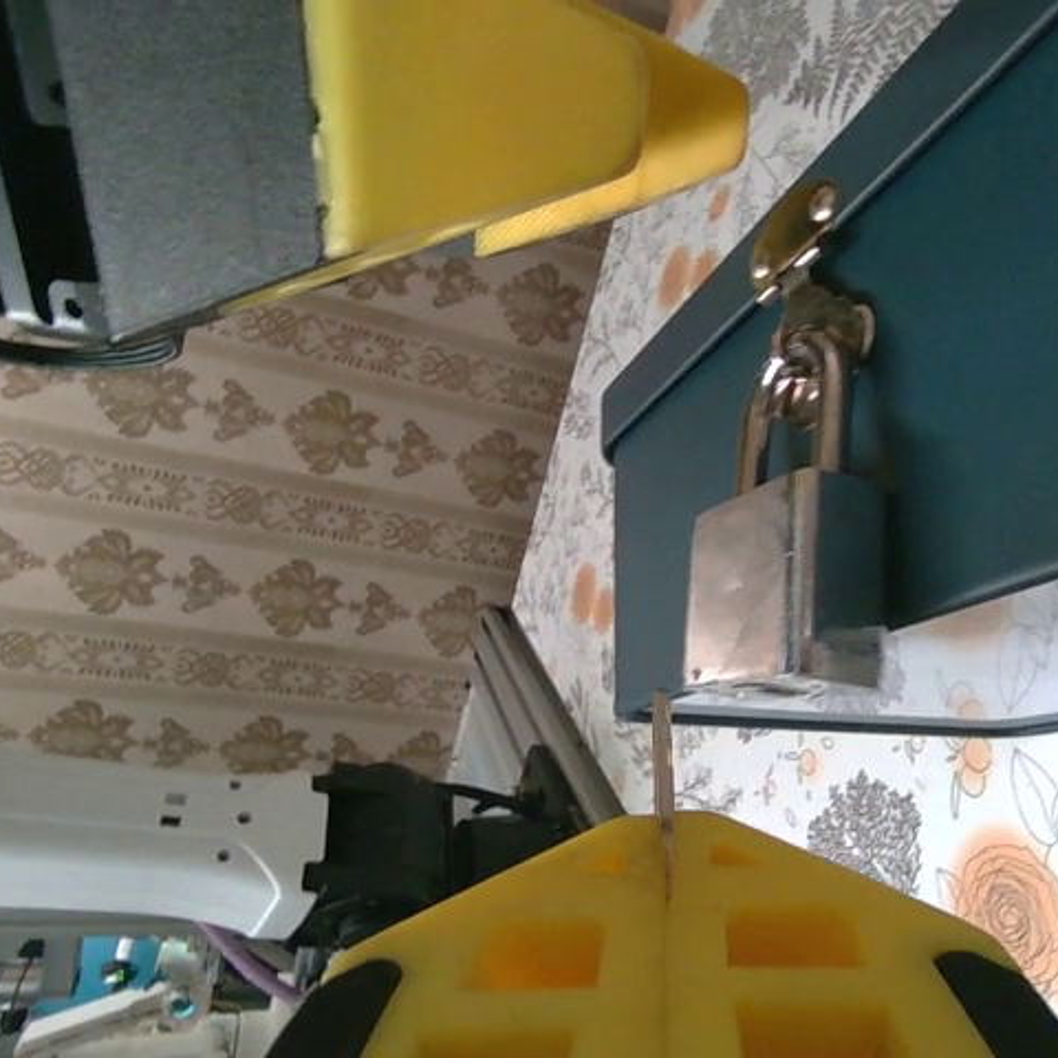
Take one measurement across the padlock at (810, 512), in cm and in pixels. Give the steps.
Real size ~ 2.3 cm
Endpoints: (714, 507), (883, 516)
Apparent size = sqrt((883 - 714)**2 + (516 - 507)**2) = 169 px
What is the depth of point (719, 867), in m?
0.077
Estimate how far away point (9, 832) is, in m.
0.341
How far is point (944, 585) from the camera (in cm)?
10.0
